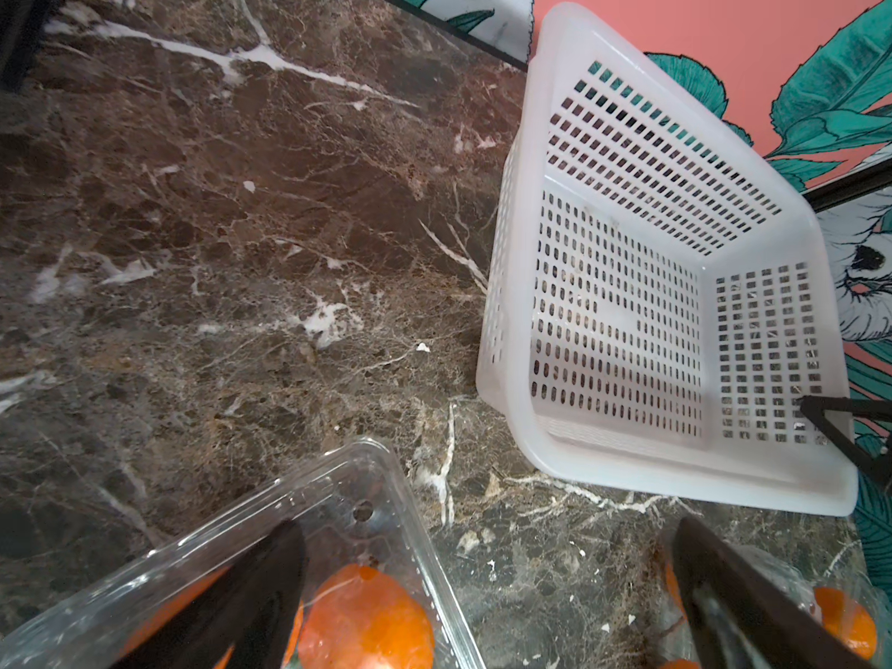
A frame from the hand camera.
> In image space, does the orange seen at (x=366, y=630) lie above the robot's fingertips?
no
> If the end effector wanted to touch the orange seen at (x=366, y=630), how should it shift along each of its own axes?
left: 0.049 meters, then down: 0.089 meters, then forward: 0.024 meters
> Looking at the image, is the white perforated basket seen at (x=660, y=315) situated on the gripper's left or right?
right
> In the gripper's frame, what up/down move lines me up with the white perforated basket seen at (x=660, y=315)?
down: 0.079 meters
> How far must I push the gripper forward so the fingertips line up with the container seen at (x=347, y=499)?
0.087 meters
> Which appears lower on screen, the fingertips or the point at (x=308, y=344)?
the fingertips
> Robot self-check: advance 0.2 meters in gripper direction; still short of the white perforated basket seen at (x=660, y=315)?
yes
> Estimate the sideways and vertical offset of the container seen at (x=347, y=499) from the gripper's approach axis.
left: 0.078 meters, then down: 0.091 meters
